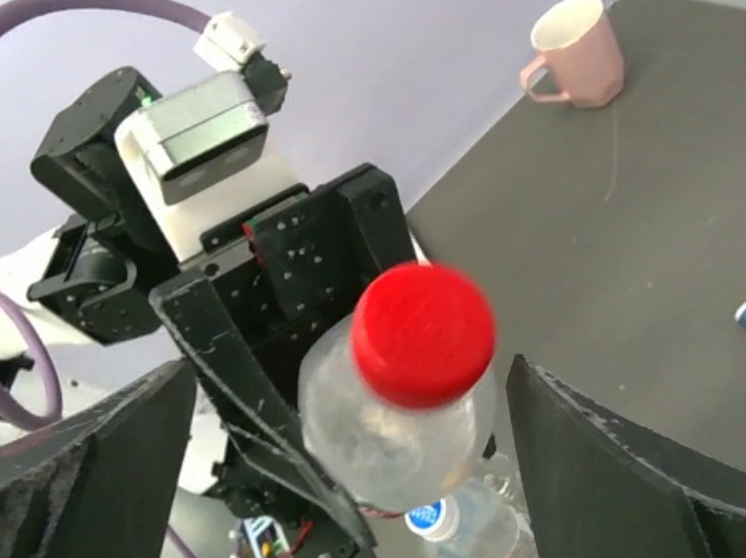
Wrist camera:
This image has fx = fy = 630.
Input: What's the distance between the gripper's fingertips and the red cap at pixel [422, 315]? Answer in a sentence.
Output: The gap from the gripper tips to the red cap at pixel [422, 315] is around 2.6 cm.
